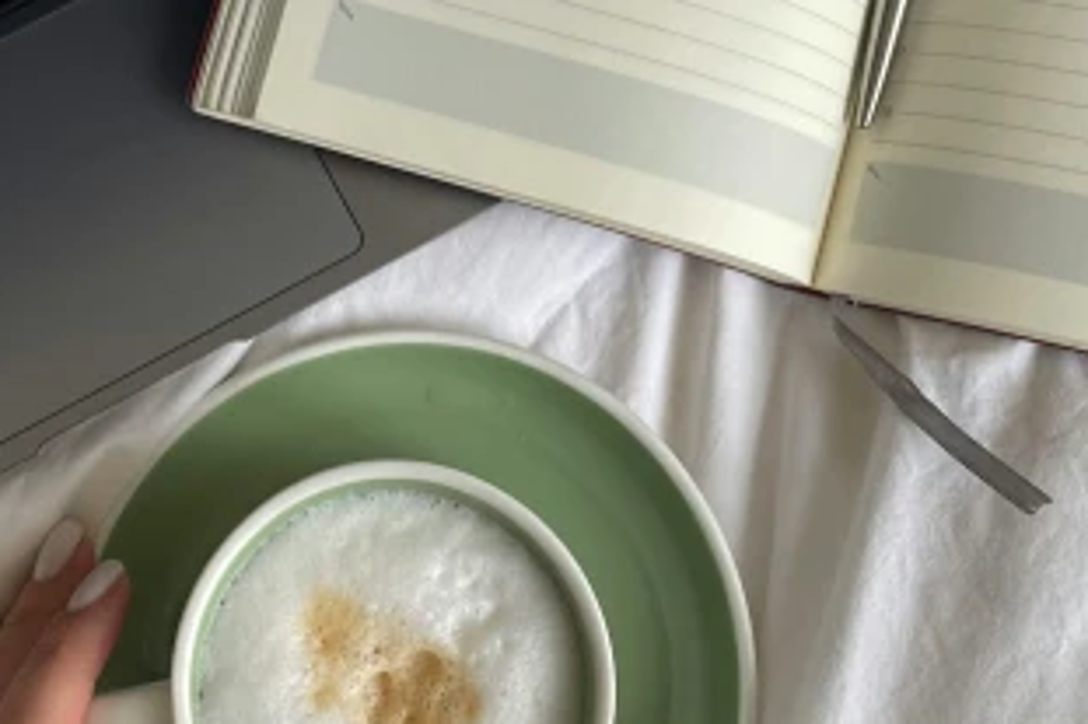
Input: distance camera the green saucer
Output: 25.1 inches
Input: Give me the range from the camera to point column 648, row 348.
Output: 26.0 inches
Input: Estimate the distance between the camera and point column 460, row 389.
Output: 25.6 inches
